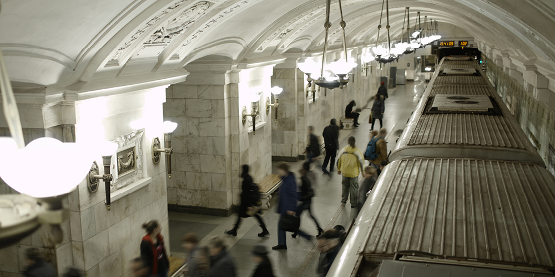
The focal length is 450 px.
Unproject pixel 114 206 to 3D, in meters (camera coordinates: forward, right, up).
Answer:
(5.88, -2.13, -0.89)

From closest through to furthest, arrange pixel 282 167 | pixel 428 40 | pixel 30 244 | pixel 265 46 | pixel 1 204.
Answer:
pixel 1 204, pixel 30 244, pixel 282 167, pixel 265 46, pixel 428 40

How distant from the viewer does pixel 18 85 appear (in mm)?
4715

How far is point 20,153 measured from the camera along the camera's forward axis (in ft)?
4.72

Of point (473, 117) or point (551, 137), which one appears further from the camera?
point (551, 137)

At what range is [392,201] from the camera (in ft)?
12.6

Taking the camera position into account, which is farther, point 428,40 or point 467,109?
point 428,40

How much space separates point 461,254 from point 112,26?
12.7ft

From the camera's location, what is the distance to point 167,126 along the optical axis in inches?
262

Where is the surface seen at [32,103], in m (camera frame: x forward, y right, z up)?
(4.80, -2.61, 0.37)

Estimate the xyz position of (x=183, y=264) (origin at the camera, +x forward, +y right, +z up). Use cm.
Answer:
(665, -138, -186)

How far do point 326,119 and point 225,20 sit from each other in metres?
10.2

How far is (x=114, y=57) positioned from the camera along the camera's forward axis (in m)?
5.33

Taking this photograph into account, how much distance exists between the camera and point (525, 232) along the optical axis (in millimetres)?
3176

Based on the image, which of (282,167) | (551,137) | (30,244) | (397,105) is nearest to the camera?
(30,244)

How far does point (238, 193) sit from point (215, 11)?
181 inches

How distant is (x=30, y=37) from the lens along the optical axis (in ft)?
13.2

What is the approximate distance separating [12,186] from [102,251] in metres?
4.61

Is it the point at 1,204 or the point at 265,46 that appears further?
the point at 265,46

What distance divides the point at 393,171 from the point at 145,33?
3.26m

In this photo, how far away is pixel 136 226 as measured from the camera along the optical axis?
6371mm

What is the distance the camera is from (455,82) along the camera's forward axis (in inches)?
435

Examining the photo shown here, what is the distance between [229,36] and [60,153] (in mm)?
6546
